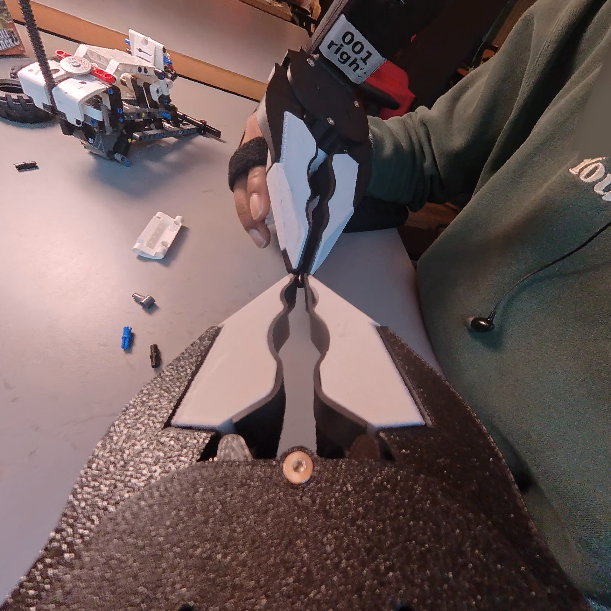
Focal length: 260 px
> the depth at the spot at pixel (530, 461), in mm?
177 mm
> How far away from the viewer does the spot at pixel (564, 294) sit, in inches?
7.2 in
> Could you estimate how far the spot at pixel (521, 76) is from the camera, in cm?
26.6 cm
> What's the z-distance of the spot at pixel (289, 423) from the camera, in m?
0.178 m
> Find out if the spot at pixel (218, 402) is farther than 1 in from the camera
Yes
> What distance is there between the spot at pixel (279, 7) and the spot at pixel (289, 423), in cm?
302.8 cm
